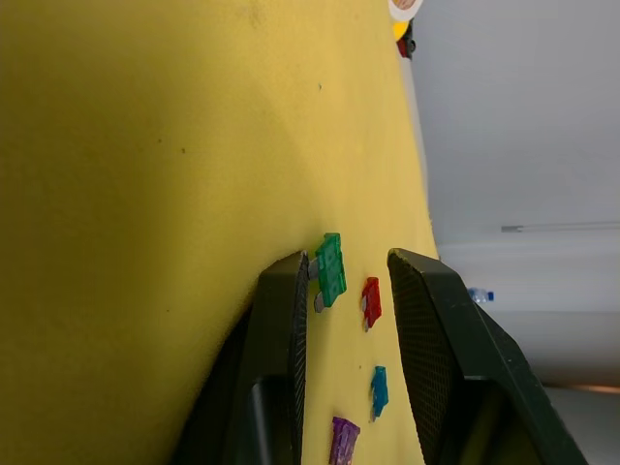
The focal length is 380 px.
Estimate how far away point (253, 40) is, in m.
0.084
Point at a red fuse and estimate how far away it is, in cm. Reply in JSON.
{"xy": [371, 300], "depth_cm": 16.2}
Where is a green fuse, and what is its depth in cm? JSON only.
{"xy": [325, 266], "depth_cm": 11.0}
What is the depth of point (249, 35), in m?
0.083
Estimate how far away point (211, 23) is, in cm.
7.2
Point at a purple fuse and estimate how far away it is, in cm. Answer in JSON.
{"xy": [345, 431], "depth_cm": 11.6}
